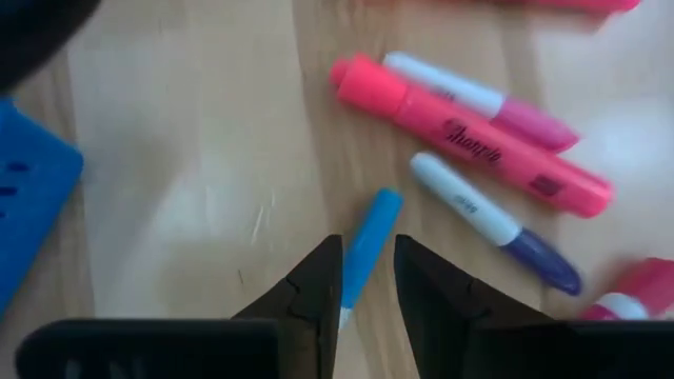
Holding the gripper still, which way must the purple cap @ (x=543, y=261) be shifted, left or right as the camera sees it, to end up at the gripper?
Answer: left
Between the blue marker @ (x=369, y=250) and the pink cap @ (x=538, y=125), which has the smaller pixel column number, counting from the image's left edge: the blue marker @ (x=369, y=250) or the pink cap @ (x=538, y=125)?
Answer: the blue marker
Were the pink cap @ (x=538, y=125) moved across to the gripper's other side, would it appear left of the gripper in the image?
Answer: yes
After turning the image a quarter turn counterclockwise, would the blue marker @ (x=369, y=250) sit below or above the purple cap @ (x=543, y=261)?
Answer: below
